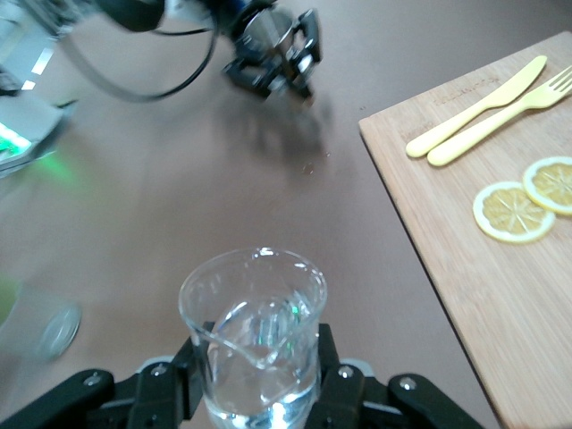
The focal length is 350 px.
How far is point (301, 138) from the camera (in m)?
0.461
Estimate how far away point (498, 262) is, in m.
0.273
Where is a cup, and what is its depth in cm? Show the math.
Position in the image: (38, 321)
Edges: (20, 356), (42, 292)
Apparent size = √((42 − 20)² + (356 − 292)²) = 68 px
Real size ≈ 7.5 cm
Distance = focal length × real size / apparent size = 350 × 7.5 / 68 = 38.6 cm
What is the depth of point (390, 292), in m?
0.309
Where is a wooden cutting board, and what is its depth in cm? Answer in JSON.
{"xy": [505, 294], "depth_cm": 25.9}
